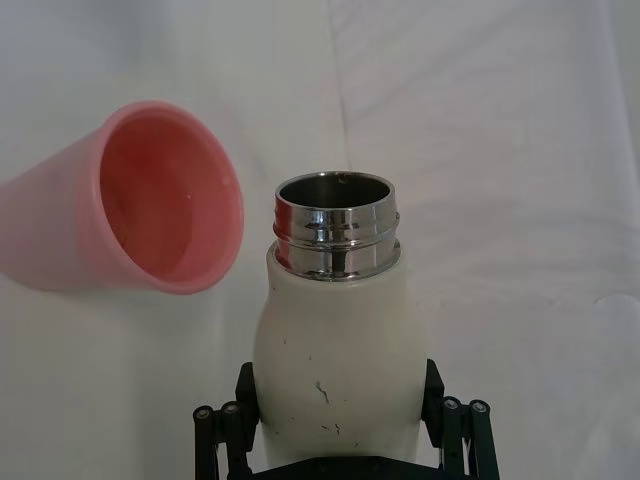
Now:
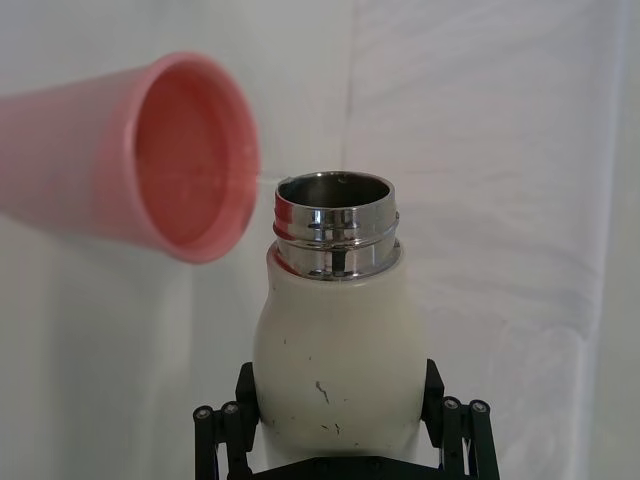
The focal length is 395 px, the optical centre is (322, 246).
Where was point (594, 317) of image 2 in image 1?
out of view
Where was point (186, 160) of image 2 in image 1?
[173, 203]
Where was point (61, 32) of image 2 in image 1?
[45, 116]
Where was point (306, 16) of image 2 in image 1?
[280, 50]
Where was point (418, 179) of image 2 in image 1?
[426, 177]
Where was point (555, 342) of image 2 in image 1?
[609, 312]
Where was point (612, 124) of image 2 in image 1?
[612, 75]
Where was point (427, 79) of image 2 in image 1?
[412, 79]
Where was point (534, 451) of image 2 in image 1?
[617, 435]
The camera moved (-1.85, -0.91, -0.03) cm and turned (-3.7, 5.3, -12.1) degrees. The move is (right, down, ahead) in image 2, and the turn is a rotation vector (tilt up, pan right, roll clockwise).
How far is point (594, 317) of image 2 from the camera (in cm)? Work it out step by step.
Match in image 1: out of view, so can't triangulate
Depth ~ 42.1 cm
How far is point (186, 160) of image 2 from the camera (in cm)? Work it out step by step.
Match in image 1: (173, 203)
Lens distortion: small
Corrected for the turn = (173, 203) rotated by (3.7, -5.3, 12.1) degrees = (144, 139)
Disparity in x = 144 - 186 = -42 px
Pixels from centre = 144 - 322 = -178 px
Depth = (focal length * move right - pixels from centre * move ahead) / disparity = (395 * (-1.85) - (-178) * (-0.03)) / (-42) = (-730.75 - 5.34) / (-42) = -736.09 / (-42) = 17.5 cm
